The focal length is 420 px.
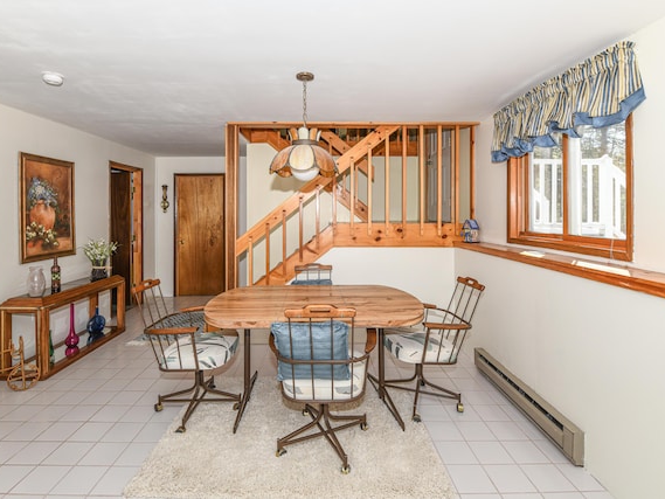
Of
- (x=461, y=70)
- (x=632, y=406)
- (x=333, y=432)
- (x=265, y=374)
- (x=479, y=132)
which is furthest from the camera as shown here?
(x=479, y=132)

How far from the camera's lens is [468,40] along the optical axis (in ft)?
7.77

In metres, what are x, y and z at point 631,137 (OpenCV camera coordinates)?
(1.64, -0.62, 2.35)

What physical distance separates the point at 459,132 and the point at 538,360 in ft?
9.49

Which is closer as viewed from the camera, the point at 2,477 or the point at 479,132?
the point at 2,477

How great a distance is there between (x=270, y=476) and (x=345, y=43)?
2402 mm

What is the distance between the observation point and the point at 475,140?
453 centimetres

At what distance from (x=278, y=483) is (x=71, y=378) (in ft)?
7.88

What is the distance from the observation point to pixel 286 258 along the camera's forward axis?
461cm

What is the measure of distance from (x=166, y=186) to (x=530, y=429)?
6.10 m

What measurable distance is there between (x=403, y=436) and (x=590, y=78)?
242 cm

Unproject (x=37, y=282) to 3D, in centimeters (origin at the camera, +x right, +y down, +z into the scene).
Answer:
(-255, 28, 355)

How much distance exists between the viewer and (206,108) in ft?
12.1

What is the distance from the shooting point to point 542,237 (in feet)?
11.1

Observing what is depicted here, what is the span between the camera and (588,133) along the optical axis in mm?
2836

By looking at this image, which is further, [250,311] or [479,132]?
[479,132]

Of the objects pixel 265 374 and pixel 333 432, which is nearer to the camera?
pixel 333 432

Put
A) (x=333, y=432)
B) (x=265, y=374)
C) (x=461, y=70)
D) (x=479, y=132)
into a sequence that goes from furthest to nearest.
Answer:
1. (x=479, y=132)
2. (x=265, y=374)
3. (x=461, y=70)
4. (x=333, y=432)

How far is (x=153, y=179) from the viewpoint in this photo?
6.68 m

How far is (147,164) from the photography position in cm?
644

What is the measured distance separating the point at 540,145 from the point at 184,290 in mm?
5758

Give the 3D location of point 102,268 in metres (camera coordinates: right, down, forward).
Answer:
(-2.53, 0.21, 4.52)

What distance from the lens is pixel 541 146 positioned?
122 inches
